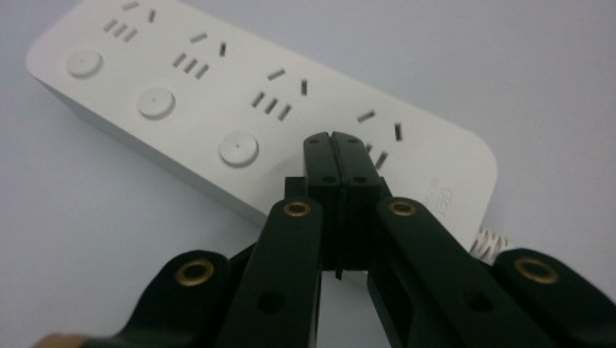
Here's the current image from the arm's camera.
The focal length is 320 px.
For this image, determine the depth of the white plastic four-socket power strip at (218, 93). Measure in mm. 129
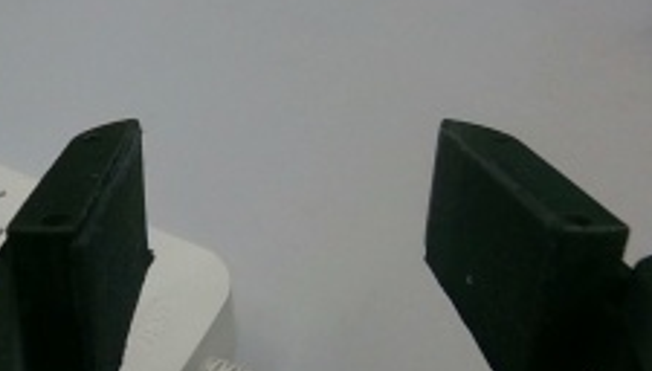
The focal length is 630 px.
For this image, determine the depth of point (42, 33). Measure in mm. 342
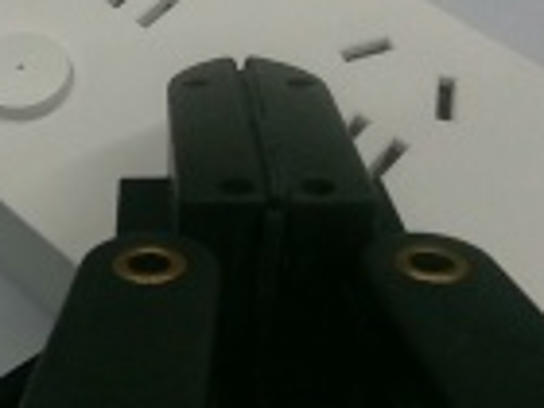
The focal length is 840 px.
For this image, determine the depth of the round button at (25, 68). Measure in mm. 118
